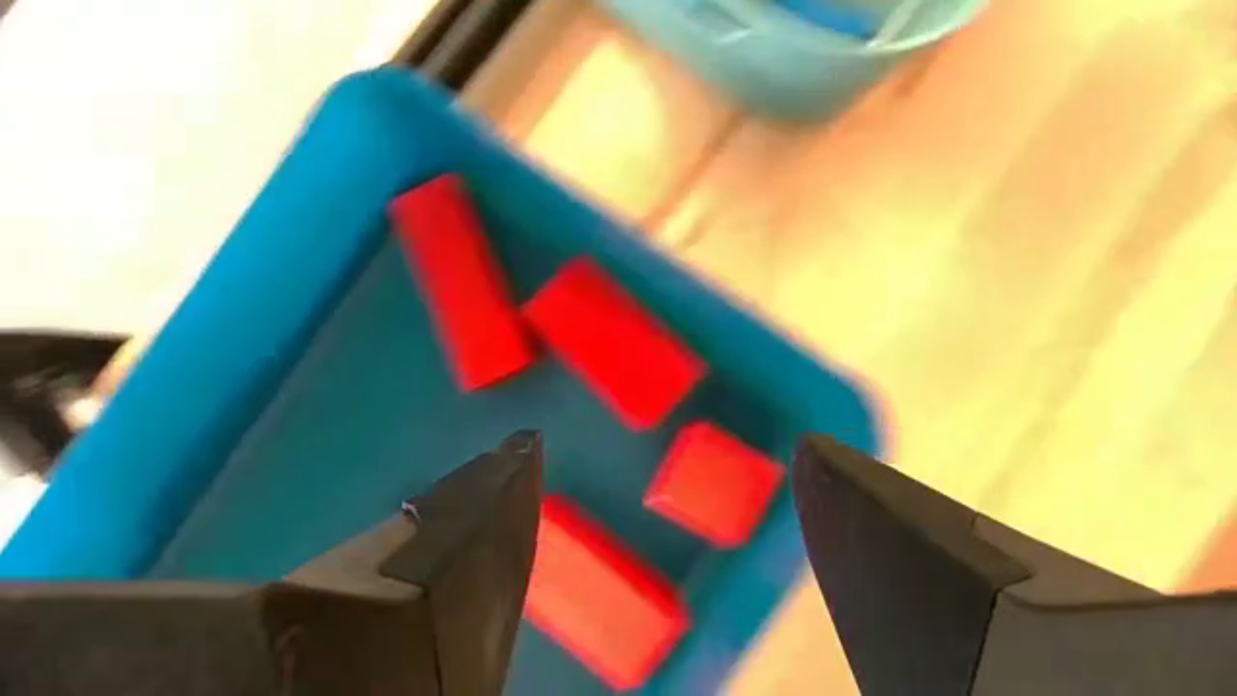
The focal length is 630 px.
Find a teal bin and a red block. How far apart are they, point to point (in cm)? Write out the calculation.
Teal bin: pixel (290, 418), depth: about 23.7 cm
Red block: pixel (474, 312), depth: about 21.8 cm
Gap in the image plane: about 8.4 cm
Depth gap = 23.7 - 21.8 = 1.9 cm
Distance = sqrt(gap in the image plane^2 + depth gap^2) = sqrt(8.4^2 + 1.9^2) = 8.6 cm
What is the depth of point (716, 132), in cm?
23.6
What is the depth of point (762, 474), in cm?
19.9
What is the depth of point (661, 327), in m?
0.23
